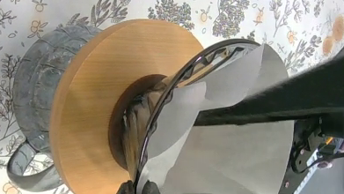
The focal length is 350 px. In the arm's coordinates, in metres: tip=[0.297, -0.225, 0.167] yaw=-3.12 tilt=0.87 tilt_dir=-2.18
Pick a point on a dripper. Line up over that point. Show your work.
Dripper: at (98, 102)
Where the gripper would land: (88, 167)
Gap right in the image ≈ 0.006 m
Gap up in the image ≈ 0.035 m
Image right, in the arm's axes = (cos(yaw), sin(yaw)) = (cos(-3.12), sin(-3.12)) = (-1.000, -0.022)
Image up, in the arm's axes = (-sin(yaw), cos(yaw)) = (0.022, -1.000)
Move = gap right × image right + gap up × image up = 0.006 × (-1.000, -0.022) + 0.035 × (0.022, -1.000) = (-0.005, -0.035) m
Goal = tip + move = (0.297, -0.225) + (-0.005, -0.035) = (0.292, -0.260) m
Length of the move = √((-0.005)² + (-0.035)²) = 0.035 m
Lined up to begin with (within 0.02 m)? 0.035 ≥ 0.02, so no
